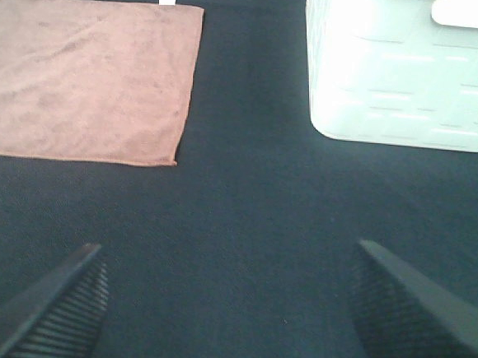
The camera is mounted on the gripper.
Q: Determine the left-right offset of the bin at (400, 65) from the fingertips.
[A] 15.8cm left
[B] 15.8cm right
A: B
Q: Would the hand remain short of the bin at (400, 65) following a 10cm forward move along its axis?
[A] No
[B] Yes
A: B
